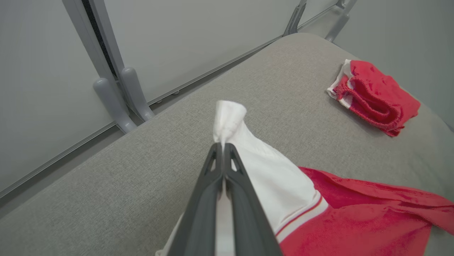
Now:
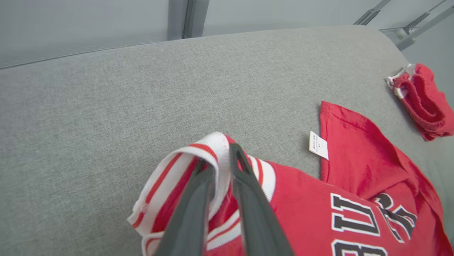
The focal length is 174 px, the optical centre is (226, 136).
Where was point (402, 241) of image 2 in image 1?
out of view
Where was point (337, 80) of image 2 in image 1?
[273, 124]
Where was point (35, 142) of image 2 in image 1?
out of view
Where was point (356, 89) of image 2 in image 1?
[297, 123]
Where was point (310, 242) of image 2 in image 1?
out of view
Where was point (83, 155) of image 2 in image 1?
out of view
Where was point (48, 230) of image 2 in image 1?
out of view
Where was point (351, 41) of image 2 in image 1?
[279, 65]
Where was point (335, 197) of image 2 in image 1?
out of view
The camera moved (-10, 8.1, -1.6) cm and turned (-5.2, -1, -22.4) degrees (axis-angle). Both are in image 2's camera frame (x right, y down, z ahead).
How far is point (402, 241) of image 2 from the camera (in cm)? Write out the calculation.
In image 1: out of view, so can't triangulate
Estimated depth ≈ 16.3 cm
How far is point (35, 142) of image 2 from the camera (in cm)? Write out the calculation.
In image 1: out of view, so can't triangulate
Estimated depth ≈ 13.1 cm
